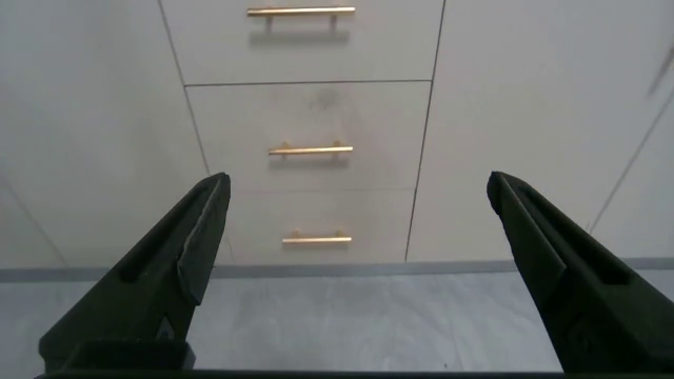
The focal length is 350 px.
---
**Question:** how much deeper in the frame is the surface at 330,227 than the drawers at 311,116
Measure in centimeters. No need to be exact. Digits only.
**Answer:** 17

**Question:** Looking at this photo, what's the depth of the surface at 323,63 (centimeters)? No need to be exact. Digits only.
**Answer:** 54

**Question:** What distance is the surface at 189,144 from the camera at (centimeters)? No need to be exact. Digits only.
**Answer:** 62

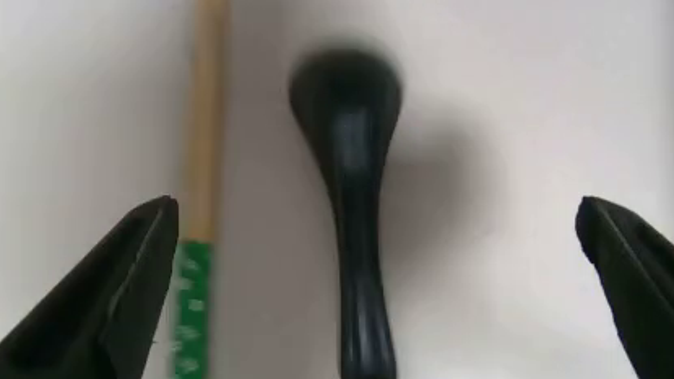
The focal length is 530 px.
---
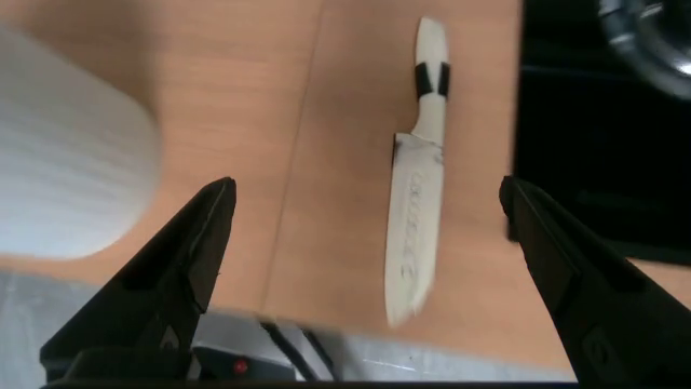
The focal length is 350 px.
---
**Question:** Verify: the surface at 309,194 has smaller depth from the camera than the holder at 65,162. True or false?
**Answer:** False

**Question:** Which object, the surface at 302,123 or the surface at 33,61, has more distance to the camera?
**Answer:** surface at 302,123

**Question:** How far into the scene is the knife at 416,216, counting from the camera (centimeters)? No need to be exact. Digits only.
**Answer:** 31

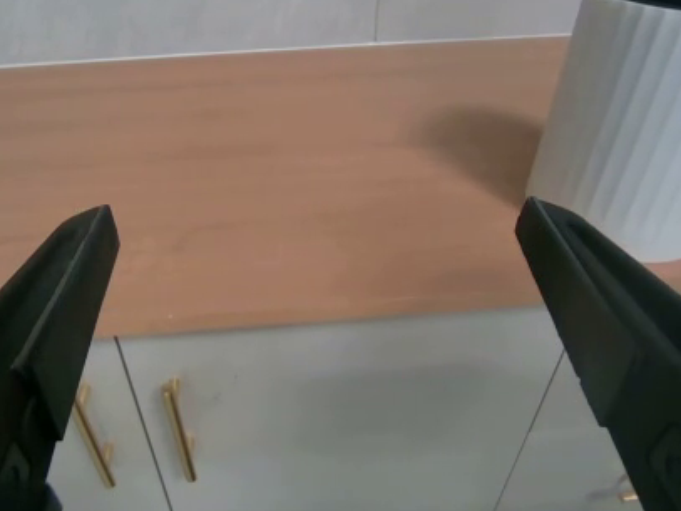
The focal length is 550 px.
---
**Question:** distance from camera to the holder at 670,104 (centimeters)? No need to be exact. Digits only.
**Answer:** 41

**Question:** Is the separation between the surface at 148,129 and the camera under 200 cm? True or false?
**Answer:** True

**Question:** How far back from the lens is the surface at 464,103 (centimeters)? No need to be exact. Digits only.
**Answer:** 74

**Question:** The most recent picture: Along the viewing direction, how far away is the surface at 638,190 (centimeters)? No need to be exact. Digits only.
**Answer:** 45

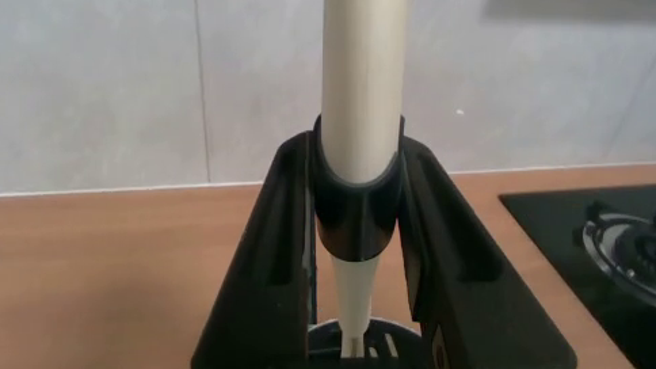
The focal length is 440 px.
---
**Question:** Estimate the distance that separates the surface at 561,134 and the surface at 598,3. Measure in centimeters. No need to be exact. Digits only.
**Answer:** 27

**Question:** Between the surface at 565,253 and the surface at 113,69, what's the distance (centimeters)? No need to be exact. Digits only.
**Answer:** 75

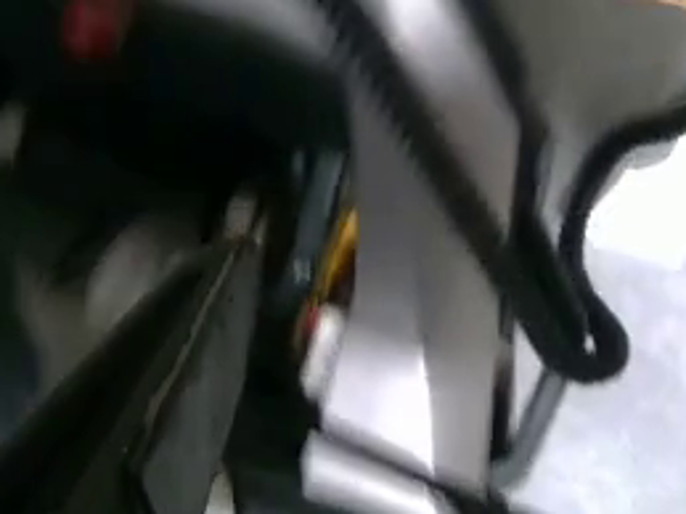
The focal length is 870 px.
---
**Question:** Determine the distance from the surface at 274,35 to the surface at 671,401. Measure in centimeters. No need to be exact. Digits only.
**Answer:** 54

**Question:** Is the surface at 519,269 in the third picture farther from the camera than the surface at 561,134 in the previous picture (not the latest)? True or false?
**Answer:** False

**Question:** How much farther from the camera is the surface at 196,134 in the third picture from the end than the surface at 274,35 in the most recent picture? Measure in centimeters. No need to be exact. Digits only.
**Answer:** 15

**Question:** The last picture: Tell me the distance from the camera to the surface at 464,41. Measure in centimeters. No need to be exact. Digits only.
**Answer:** 45

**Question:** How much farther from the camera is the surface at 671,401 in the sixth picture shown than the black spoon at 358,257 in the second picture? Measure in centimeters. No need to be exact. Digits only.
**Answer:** 60

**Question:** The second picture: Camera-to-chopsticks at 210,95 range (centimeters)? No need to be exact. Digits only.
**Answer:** 23

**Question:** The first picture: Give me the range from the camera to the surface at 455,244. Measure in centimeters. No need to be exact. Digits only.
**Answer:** 82

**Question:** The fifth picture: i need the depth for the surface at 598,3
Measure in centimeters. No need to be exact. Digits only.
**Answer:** 73

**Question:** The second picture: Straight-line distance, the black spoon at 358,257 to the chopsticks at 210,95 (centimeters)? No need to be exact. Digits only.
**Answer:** 9

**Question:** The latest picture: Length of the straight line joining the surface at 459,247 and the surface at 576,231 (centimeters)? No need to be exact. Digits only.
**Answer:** 28

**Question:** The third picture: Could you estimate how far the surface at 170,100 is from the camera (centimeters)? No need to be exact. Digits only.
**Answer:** 37

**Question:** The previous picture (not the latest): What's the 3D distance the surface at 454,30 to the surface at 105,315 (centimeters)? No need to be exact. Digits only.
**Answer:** 64

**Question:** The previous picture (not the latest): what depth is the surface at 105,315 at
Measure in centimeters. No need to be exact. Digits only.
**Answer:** 52

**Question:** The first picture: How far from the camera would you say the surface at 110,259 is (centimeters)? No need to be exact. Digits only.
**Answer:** 84

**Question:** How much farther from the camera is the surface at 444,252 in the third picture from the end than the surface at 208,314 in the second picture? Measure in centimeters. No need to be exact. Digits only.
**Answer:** 27

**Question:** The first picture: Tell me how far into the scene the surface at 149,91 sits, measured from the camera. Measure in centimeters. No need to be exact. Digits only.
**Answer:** 56

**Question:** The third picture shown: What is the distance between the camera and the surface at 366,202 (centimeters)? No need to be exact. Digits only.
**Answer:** 33

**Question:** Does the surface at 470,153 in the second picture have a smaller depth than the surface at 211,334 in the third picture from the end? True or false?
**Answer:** True

